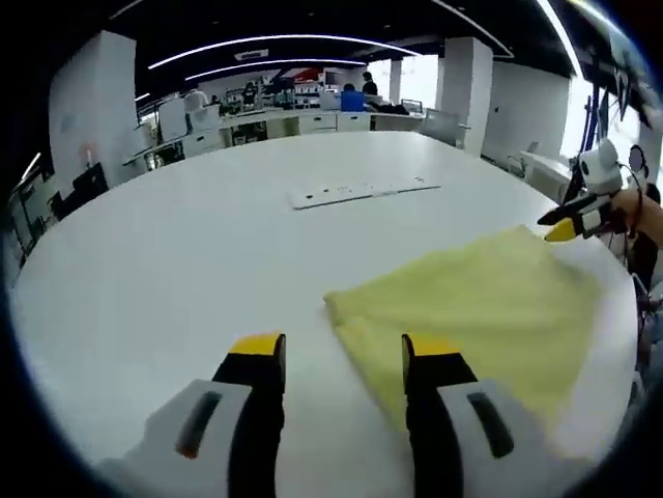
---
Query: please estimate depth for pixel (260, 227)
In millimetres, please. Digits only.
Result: 271
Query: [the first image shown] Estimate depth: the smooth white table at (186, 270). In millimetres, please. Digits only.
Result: 204
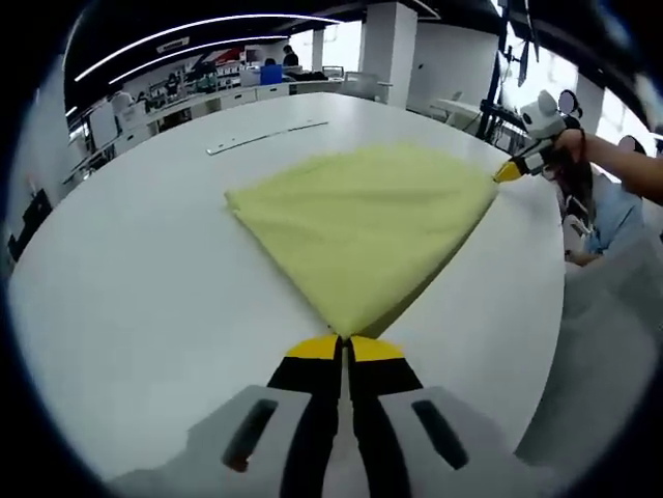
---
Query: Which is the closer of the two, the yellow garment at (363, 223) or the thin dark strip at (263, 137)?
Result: yellow garment
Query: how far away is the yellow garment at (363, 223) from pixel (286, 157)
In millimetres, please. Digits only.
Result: 199
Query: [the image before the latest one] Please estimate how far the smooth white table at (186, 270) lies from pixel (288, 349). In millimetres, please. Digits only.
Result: 157
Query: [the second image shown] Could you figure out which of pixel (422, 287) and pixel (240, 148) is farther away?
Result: pixel (240, 148)
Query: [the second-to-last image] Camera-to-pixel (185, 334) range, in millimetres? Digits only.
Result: 143
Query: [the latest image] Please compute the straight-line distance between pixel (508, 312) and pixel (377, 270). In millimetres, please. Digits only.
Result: 124
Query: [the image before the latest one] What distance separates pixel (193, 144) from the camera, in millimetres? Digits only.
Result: 1460
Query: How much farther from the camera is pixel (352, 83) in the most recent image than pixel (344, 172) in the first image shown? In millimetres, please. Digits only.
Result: 1838
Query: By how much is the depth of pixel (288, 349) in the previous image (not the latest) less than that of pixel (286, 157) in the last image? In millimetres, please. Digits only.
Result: 171
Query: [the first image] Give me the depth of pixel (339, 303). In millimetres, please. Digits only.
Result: 176
